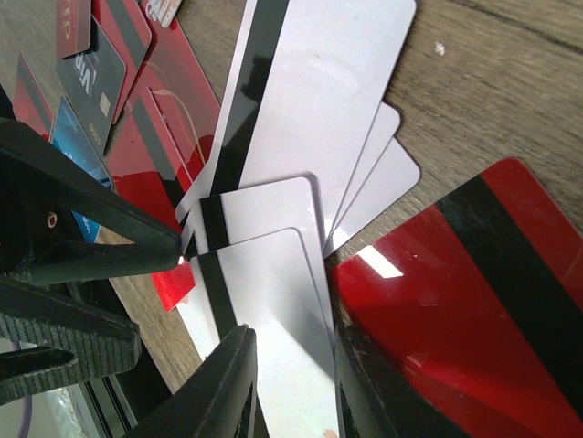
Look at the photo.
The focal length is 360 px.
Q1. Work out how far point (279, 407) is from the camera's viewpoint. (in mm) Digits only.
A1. 115

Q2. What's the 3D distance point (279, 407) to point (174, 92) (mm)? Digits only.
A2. 122

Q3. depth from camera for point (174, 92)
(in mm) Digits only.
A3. 140

